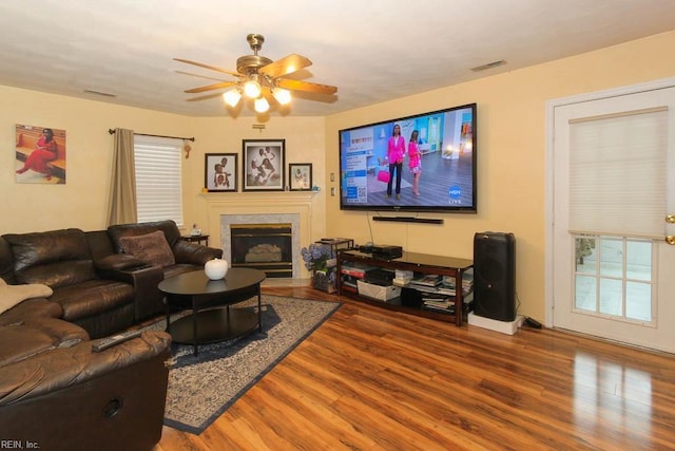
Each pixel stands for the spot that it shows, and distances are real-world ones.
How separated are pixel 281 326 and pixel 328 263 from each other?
53.7 inches

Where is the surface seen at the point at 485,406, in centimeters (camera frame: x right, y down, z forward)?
(90, 109, 214)

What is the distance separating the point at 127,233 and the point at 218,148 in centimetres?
179

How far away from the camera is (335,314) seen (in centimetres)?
384

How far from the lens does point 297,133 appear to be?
524 cm

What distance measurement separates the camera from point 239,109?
471 cm

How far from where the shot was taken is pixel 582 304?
3.18m

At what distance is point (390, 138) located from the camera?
168 inches

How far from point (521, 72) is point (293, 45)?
2.17m

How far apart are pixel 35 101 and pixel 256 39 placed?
299 centimetres

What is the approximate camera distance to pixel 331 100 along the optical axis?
4.40 meters

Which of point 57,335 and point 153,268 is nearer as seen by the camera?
point 57,335

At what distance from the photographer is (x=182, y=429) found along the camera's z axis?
6.41ft

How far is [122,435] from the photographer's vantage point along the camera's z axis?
151 cm

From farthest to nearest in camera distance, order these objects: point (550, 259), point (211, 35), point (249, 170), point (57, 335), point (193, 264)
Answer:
point (249, 170) > point (193, 264) > point (550, 259) > point (211, 35) > point (57, 335)

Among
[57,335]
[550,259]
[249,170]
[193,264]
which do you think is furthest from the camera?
[249,170]

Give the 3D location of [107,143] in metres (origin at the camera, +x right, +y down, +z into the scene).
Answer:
(-2.87, -1.02, 4.39)

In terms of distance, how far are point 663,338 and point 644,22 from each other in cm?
237

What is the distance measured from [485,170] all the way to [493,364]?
6.34 feet

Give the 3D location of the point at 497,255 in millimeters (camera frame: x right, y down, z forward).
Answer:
(1466, 271, 3236)

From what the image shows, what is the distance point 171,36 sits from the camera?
2.61 meters

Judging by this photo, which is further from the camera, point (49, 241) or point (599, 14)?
point (49, 241)

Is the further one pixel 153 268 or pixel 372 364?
pixel 153 268
